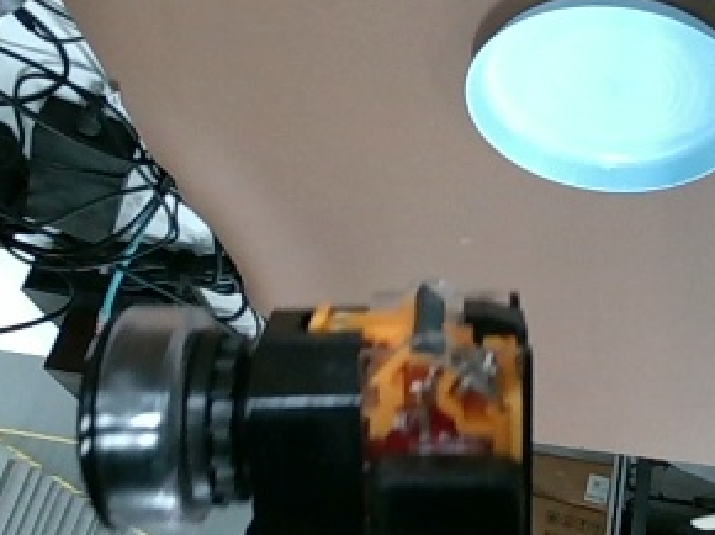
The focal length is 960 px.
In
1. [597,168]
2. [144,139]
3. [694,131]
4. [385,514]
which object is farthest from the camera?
[144,139]

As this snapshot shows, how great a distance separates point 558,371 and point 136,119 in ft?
1.634

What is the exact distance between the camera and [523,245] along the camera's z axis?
0.800 m

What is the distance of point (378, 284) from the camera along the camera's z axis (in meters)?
0.924

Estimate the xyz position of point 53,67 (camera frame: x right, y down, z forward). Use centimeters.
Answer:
(-23.8, -15.7, 75.9)

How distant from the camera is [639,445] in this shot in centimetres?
111.3

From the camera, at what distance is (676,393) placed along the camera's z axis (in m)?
0.969

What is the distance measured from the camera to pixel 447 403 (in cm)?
22.3

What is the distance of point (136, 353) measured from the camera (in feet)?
0.814

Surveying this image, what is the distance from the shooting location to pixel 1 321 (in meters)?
1.200

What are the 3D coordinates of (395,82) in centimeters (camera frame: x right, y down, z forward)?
(2.7, -12.8, 65.7)

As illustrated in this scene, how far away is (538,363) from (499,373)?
30.86 inches

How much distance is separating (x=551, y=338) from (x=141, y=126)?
436mm

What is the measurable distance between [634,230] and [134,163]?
1.375 ft

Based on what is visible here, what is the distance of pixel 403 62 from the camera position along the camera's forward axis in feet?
2.089

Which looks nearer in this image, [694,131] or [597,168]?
[694,131]

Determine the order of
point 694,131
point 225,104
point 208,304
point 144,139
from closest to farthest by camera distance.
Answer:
point 694,131 < point 225,104 < point 144,139 < point 208,304

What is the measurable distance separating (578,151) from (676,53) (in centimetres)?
12.5

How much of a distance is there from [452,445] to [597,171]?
48.9cm

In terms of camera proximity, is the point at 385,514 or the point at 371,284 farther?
the point at 371,284

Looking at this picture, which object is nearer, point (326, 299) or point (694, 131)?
point (694, 131)

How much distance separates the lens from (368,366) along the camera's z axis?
9.23 inches

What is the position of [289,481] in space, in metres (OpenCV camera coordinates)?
(-0.016, 0.053, 0.239)
